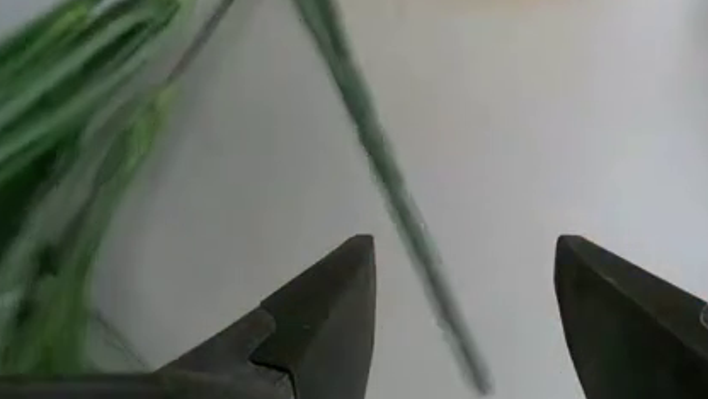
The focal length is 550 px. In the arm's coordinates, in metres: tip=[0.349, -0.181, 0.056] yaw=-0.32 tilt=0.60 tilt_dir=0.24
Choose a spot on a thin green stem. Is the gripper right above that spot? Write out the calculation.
Thin green stem: at (361, 130)
Going straight down, the gripper lands at: (350, 226)
Gap right in the picture ≈ 0.003 m
Gap up in the picture ≈ 0.027 m
Picture right, in the arm's axes = (cos(yaw), sin(yaw)) = (cos(-0.32), sin(-0.32)) = (0.949, -0.315)
Picture up, in the arm's axes = (-sin(yaw), cos(yaw)) = (0.315, 0.949)
Move = gap right × picture right + gap up × picture up = 0.003 × (0.949, -0.315) + 0.027 × (0.315, 0.949) = (0.011, 0.025) m
Goal = tip + move = (0.349, -0.181) + (0.011, 0.025) = (0.360, -0.156) m
Distance to move = √(0.011² + 0.025²) = 0.027 m
Lined up (within 0.02 m)? 0.027 ≥ 0.02, so no
